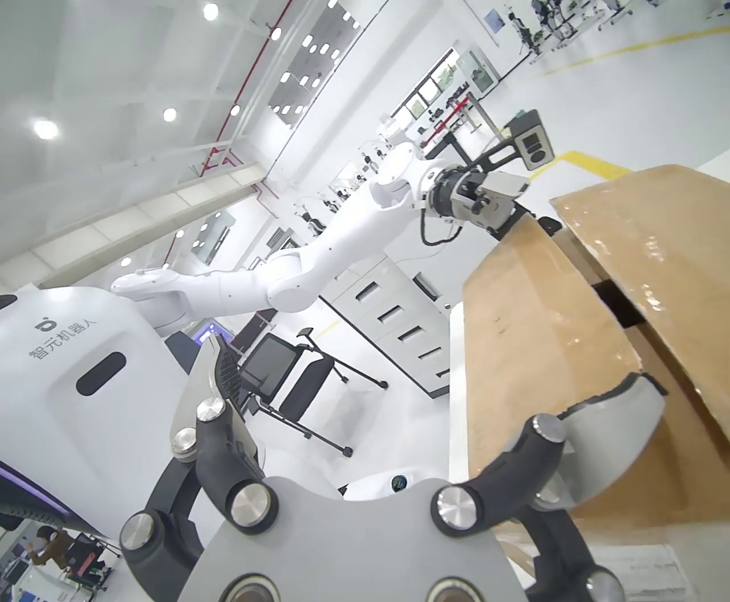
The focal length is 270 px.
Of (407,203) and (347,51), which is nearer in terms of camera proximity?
(407,203)

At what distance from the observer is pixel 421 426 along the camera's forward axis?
1291 millimetres

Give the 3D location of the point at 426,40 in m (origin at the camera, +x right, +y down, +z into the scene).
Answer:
(0.911, -3.782, 3.533)

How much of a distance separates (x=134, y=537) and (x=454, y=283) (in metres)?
0.944

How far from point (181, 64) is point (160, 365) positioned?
15.676 feet

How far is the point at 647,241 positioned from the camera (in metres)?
0.200

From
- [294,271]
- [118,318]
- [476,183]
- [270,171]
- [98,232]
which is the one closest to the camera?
[476,183]

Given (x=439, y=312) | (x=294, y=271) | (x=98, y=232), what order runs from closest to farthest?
1. (x=294, y=271)
2. (x=439, y=312)
3. (x=98, y=232)

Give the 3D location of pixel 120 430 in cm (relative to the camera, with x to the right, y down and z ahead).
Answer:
(-28.8, 14.2, 32.4)

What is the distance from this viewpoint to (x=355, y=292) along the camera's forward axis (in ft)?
3.287

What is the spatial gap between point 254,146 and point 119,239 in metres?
2.766

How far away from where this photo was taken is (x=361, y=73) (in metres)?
3.934

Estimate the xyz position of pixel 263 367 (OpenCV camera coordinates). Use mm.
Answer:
(-581, 350, 1667)

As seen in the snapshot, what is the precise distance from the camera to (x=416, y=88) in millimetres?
3743

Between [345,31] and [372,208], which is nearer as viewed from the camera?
[372,208]

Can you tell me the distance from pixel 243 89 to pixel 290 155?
3.929ft

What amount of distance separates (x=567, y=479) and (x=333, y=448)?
172.5cm

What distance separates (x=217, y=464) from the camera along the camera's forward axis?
2.65 inches

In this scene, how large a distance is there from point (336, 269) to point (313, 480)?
36.6 centimetres

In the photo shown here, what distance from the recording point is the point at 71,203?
11.379ft

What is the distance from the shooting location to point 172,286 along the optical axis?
49.6 cm

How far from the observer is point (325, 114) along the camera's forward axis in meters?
4.343

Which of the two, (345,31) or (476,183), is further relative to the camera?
(345,31)
